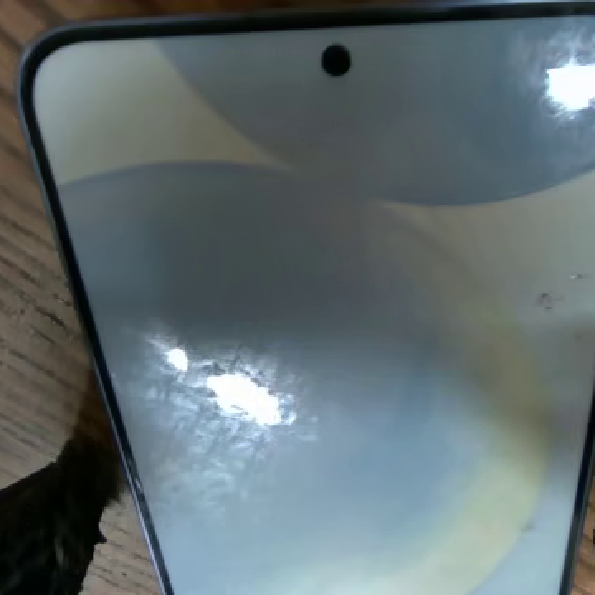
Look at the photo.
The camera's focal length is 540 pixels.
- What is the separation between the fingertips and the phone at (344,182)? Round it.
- The gap is 0.06 meters.
